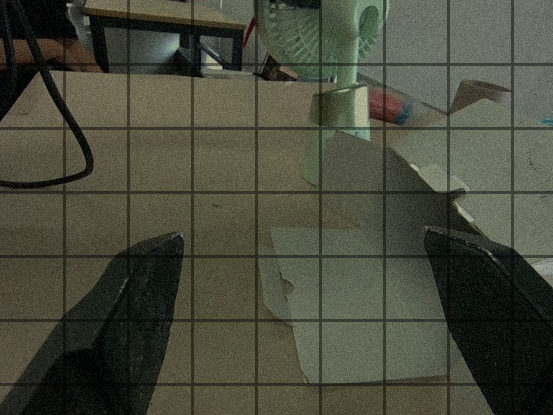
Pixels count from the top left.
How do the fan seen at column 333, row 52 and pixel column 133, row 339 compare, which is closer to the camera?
Pixel column 133, row 339

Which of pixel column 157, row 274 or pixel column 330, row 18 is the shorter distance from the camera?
Pixel column 157, row 274

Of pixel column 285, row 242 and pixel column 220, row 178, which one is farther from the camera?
Pixel column 220, row 178

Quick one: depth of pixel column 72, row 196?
30.2 centimetres

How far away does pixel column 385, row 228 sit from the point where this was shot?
32.1 centimetres

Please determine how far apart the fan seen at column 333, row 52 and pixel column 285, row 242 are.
19.9 centimetres

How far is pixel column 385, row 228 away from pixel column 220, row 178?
17.8 centimetres

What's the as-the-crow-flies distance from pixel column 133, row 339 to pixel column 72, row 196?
28.4 centimetres

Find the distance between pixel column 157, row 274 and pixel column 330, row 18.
30.8 centimetres

